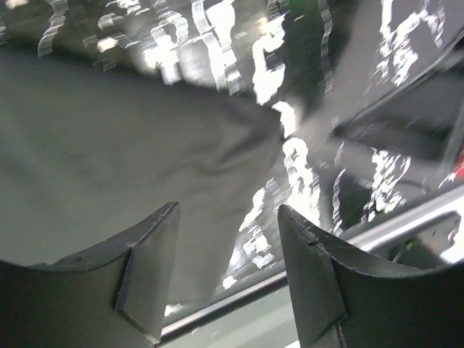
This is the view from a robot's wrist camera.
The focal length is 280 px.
how much to nudge the hand left or right for the black cloth located at (100, 148)
Use cm. Answer: Left by 9.6 centimetres.
How much more forward travel do the fingers need to be level with the black cloth located at (100, 148) in cm? Answer: 6.8 centimetres.
